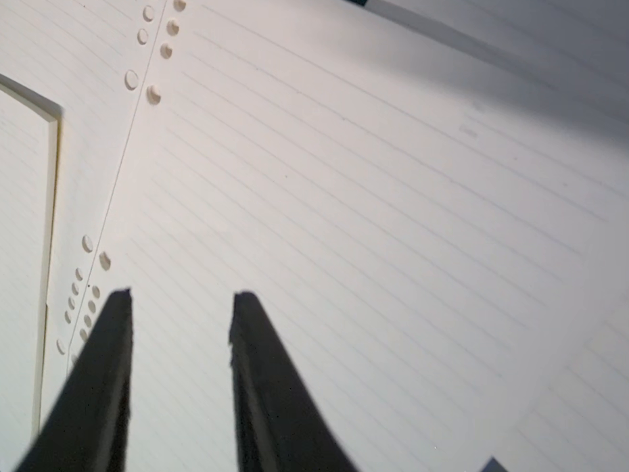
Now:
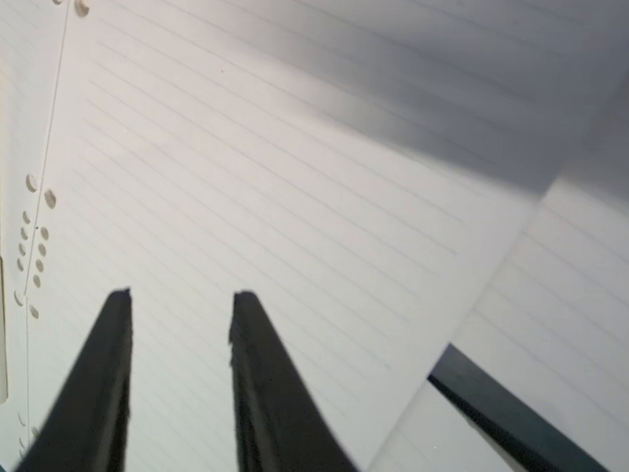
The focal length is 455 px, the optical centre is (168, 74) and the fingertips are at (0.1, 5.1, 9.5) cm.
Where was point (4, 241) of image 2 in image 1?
[52, 291]
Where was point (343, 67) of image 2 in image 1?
[403, 194]
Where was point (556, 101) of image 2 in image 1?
[602, 258]
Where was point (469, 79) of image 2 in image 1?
[522, 225]
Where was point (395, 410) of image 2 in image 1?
out of view
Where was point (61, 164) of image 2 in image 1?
[120, 232]
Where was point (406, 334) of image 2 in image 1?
[452, 443]
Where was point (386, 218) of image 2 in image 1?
[438, 335]
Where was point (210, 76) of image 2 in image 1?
[274, 179]
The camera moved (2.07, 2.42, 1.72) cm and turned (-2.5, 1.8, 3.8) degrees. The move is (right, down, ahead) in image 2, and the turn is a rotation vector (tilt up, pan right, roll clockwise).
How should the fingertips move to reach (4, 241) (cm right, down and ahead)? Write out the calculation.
Same point in image 1: (52, 291)
Lens distortion: small
Without the rotation = (52, 291) rotated by (2.5, -1.8, -3.8) degrees = (53, 276)
Shift in x = 53 − 4 = 49 px
Pixels from centre = 53 − 168 = -115 px
Depth = (focal length × move right − pixels from centre × move ahead) / shift = (455 × 2.07 − (-115) × 1.72) / 49 = (941.85 − (-197.8)) / 49 = 1139.65 / 49 = 23.3 cm
Right of the camera ≈ -8.4 cm
Down from the camera ≈ 8.0 cm
From the fingertips = (right, down, depth) − fingertips = (-8.4, 8.0, 23.3) − (0.1, 5.1, 9.5) = (-8.5, 2.9, 13.8) cm
Between the fingers? no
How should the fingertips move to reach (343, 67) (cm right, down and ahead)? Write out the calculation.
Same point in image 1: (403, 194)
Lens distortion: small, but non-square pixels can throw off triangulation
Estimated depth ≈ 12.2 cm
Right of the camera = (x − centre x) × depth / focal length = (343 − 168) × 12.2 / 455 = 4.7 cm
Down from the camera = (y − centre y) × depth / focal length = (67 − 74) × 12.2 / 455 = -0.2 cm
From the fingertips = (right, down, depth) − fingertips = (4.7, -0.2, 12.2) − (0.1, 5.1, 9.5) = (4.6, -5.3, 2.7) cm
Between the fingers? no
